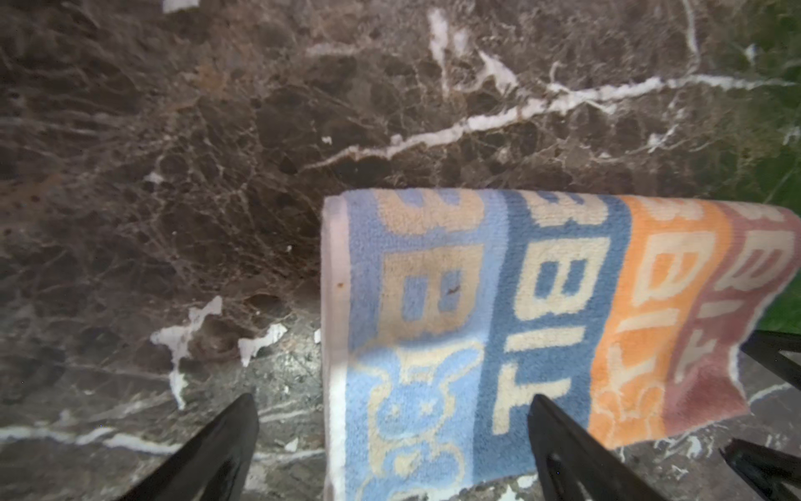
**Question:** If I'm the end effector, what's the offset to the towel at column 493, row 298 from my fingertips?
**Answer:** 43 millimeters to the right, 21 millimeters up, 30 millimeters forward

